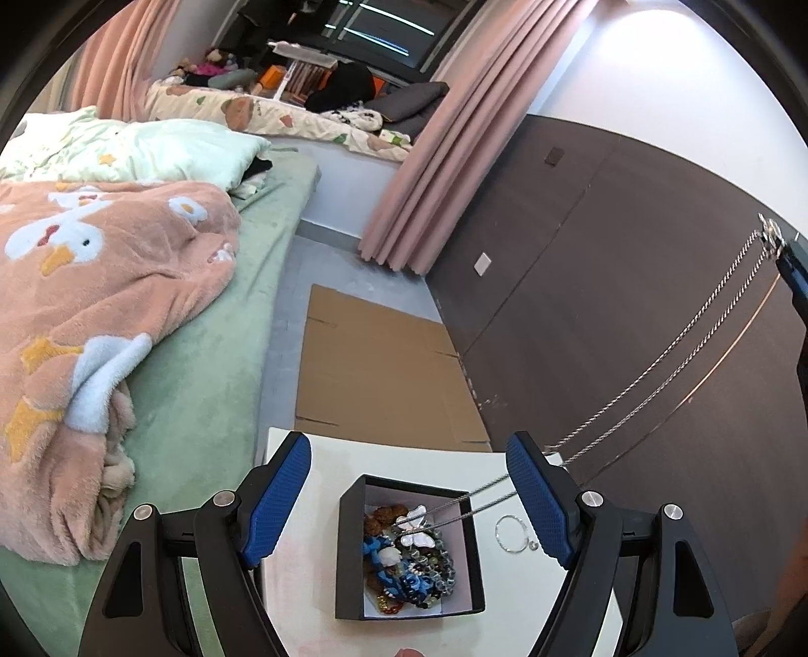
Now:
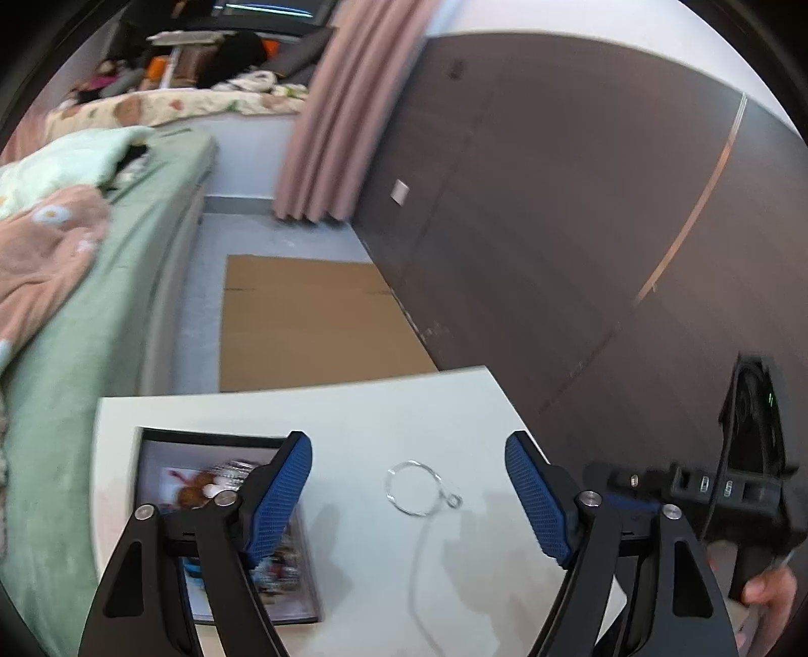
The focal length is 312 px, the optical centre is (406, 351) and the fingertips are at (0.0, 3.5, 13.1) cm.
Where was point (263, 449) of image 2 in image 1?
[447, 497]
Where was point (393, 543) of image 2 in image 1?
[501, 570]
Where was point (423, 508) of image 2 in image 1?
[516, 548]
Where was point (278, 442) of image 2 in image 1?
[461, 493]
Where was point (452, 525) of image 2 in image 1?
[532, 562]
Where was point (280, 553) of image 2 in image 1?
[444, 569]
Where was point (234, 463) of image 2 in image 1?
[417, 506]
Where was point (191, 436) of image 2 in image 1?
[395, 483]
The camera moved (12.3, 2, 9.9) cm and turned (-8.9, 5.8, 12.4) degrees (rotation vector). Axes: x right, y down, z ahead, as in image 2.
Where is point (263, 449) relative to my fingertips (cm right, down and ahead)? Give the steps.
Match in image 1: (447, 497)
Lens distortion: too large to triangulate
Depth ≈ 17.5 cm
Right of the camera ≈ -9.0 cm
Down from the camera ≈ 6.1 cm
From the fingertips = (right, down, depth) - fingertips = (-9.0, 6.1, 17.5) - (0.0, 3.5, 13.1) = (-9.0, 2.6, 4.4) cm
Between the fingers? no
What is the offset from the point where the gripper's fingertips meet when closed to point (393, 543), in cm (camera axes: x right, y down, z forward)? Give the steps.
Match in image 1: (501, 570)
Lens distortion: too large to triangulate
Depth ≈ 20.8 cm
Right of the camera ≈ -1.0 cm
Down from the camera ≈ 14.7 cm
From the fingertips = (right, down, depth) - fingertips = (-1.0, 14.7, 20.8) - (0.0, 3.5, 13.1) = (-1.0, 11.2, 7.7) cm
Between the fingers? no
